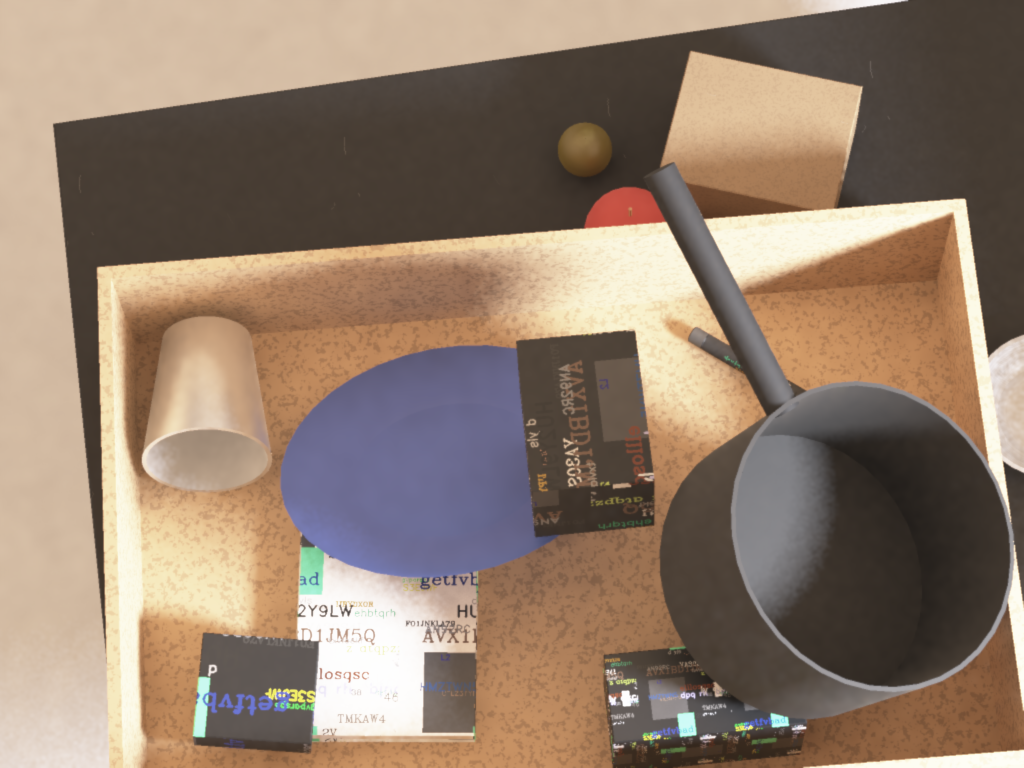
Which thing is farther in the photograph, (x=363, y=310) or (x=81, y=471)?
(x=81, y=471)

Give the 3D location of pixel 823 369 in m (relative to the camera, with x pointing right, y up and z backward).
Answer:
(0.223, 0.010, -2.178)

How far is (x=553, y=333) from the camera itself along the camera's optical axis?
86.43 inches

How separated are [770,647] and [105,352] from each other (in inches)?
20.16

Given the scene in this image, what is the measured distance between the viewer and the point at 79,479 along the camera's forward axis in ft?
10.26

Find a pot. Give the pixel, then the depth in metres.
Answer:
[827,528], 2.025 metres

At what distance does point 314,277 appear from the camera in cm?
211.7

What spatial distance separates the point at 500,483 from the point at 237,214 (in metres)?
0.31

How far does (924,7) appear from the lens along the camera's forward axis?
2.29 m

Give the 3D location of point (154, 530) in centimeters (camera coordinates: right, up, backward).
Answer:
(-25.3, -10.3, -214.8)

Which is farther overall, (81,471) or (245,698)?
(81,471)

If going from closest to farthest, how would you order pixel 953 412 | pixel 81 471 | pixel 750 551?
pixel 750 551, pixel 953 412, pixel 81 471

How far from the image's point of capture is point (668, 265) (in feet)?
7.03

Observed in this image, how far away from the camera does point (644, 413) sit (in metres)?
2.00

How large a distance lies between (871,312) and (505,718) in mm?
400

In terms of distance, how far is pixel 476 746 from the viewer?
2.08 metres

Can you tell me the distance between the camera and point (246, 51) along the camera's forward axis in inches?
130.21

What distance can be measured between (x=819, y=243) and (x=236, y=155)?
1.464 feet
